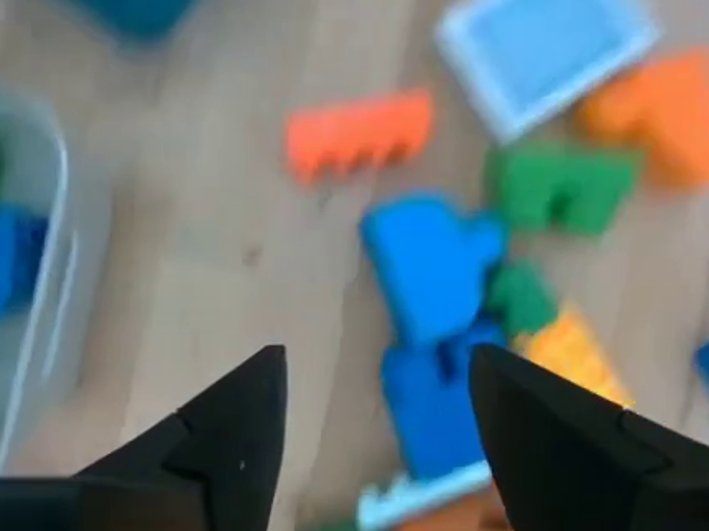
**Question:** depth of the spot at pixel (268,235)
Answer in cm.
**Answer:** 25.5

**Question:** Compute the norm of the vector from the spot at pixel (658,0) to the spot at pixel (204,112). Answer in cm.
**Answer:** 24.3

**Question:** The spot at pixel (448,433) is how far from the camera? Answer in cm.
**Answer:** 23.7

